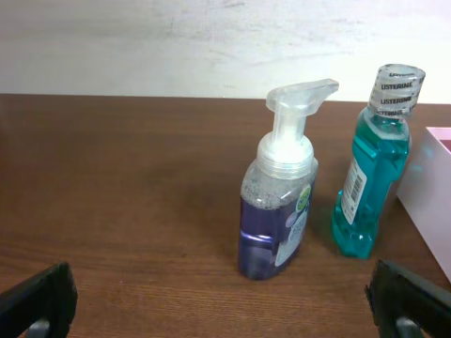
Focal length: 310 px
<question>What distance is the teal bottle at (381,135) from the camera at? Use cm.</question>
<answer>Approximately 23 cm</answer>
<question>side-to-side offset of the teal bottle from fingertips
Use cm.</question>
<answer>Right 12 cm</answer>
